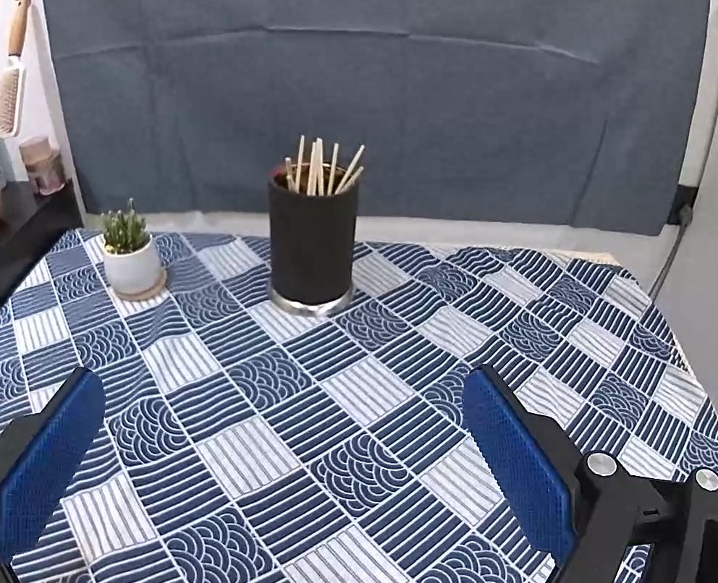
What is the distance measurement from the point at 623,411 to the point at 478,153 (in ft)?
1.46

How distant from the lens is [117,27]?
51.7 cm

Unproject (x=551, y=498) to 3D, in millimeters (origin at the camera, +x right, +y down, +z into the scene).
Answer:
(39, 41, 76)

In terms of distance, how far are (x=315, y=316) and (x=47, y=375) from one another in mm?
337

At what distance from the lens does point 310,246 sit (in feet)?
1.66

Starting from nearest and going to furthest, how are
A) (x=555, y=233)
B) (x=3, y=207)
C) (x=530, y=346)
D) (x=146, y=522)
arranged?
(x=146, y=522), (x=530, y=346), (x=3, y=207), (x=555, y=233)

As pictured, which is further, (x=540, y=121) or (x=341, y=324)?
(x=540, y=121)

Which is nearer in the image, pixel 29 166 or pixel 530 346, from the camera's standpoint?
pixel 530 346

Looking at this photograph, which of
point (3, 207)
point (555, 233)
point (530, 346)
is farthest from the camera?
point (555, 233)

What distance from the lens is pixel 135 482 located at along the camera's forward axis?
0.34 meters

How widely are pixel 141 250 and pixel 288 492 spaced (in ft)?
1.14

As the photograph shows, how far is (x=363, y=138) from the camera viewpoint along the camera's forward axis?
66.0 centimetres

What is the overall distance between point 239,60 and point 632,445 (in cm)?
72.4

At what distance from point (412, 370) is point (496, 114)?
1.371 ft

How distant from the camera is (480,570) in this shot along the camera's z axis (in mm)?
317

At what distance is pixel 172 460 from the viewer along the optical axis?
372 millimetres

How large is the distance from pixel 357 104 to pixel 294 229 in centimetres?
25.7

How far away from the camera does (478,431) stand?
0.372 ft

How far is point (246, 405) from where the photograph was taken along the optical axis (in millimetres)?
437

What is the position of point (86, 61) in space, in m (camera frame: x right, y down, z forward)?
(-0.426, -0.368, 0.546)

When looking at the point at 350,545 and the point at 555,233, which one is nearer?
the point at 350,545

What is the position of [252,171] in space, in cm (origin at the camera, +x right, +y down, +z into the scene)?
(-17.0, -19.5, 68.7)

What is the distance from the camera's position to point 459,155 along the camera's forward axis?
0.68m
